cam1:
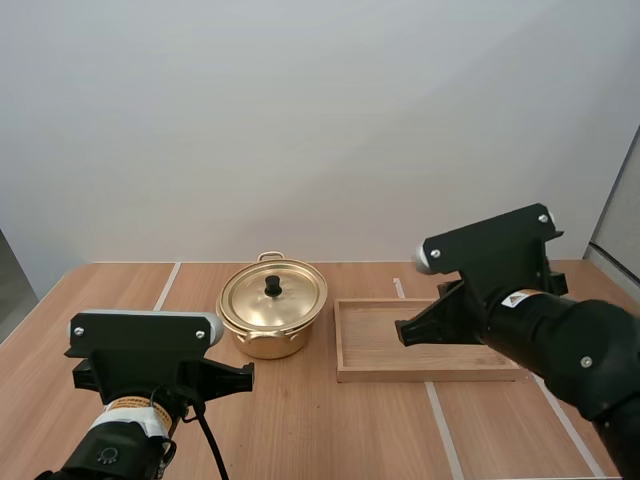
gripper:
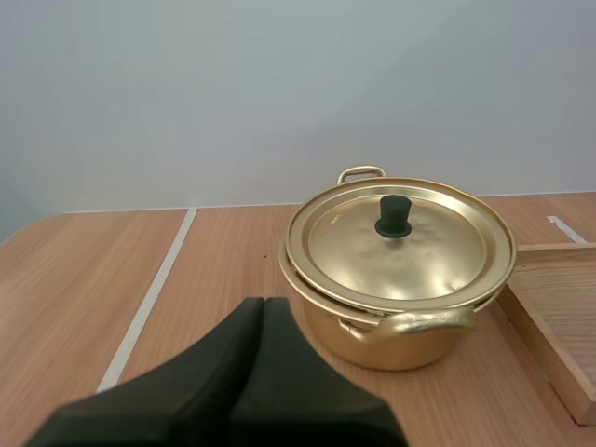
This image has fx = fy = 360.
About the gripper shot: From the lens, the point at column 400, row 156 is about 45.9cm away.
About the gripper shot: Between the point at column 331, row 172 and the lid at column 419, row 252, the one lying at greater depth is the point at column 331, row 172.
